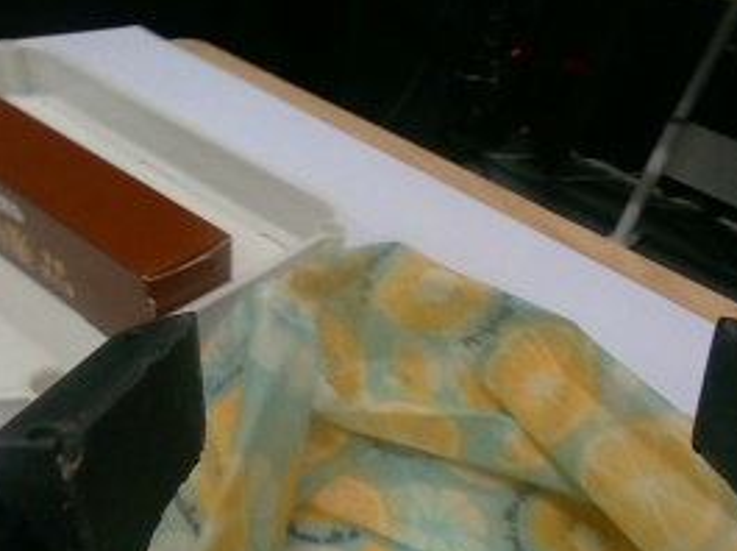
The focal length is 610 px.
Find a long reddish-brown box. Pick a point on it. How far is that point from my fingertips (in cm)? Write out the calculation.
Where the fingertips would meet: at (436, 354), depth ≈ 11.2 cm
Long reddish-brown box: at (126, 254), depth ≈ 25.0 cm
Ahead = object depth − fingertip depth = 25.0 − 11.2 = 13.8 cm
Right of the fingertips ≈ -11.7 cm
Down from the fingertips ≈ -3.3 cm
Distance = √(ahead² + right² + down²) = √(13.8² + (-11.7)² + (-3.3)²) = 18.4 cm
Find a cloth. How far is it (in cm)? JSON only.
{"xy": [451, 493], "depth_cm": 25.2}
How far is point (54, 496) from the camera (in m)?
0.061
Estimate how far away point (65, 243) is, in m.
0.264
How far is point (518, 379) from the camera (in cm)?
25.2
